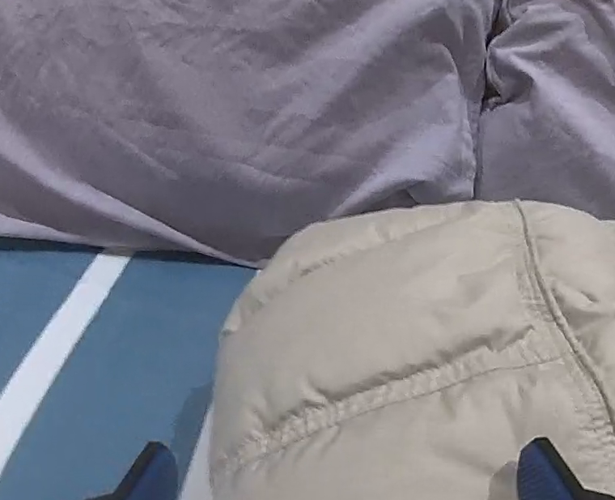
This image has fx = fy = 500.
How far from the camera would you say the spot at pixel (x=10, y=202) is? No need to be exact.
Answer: About 36 centimeters
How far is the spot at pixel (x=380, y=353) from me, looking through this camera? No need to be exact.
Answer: About 15 centimeters
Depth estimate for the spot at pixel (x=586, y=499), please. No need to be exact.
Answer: About 8 centimeters
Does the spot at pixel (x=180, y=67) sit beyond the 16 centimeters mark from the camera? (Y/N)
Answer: Y
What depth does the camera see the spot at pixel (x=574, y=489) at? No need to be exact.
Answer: About 8 centimeters
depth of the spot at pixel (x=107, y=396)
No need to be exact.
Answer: About 28 centimeters
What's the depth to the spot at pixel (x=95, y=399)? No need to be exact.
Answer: About 28 centimeters
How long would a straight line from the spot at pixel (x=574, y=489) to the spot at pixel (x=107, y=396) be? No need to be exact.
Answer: About 27 centimeters
